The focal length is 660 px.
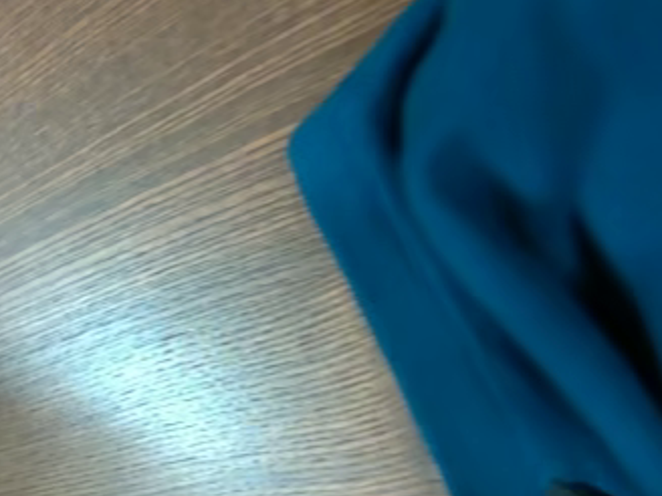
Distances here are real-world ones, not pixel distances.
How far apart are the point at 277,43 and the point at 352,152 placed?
0.053m

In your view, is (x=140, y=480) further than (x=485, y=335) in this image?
Yes

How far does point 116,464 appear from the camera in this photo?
0.208m

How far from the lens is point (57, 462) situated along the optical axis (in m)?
0.218

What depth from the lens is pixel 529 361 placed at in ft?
0.459

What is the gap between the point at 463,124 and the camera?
13.8 centimetres

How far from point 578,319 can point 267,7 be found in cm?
12.4

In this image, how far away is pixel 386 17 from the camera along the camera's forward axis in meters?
0.181

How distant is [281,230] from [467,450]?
0.257ft

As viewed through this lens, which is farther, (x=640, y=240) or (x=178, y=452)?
(x=178, y=452)

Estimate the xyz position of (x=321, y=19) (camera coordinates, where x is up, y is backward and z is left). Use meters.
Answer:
(0.064, -0.188, 0.003)

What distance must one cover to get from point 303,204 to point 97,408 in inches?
3.95

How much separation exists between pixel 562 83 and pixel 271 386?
10.9 cm

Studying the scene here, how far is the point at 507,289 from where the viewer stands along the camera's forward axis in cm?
13.6

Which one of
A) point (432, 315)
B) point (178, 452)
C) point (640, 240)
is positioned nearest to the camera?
point (640, 240)

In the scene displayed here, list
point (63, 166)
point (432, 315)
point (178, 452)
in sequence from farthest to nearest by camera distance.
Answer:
point (63, 166), point (178, 452), point (432, 315)

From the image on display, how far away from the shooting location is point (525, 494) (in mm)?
142

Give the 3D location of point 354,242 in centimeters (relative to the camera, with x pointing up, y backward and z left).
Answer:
(0.1, -16.4, -0.5)

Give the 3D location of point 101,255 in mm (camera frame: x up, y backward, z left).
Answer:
(-2, -214, 78)

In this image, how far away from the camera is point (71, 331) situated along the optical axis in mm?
218

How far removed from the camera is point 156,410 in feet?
0.664

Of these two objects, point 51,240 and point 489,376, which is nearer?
point 489,376
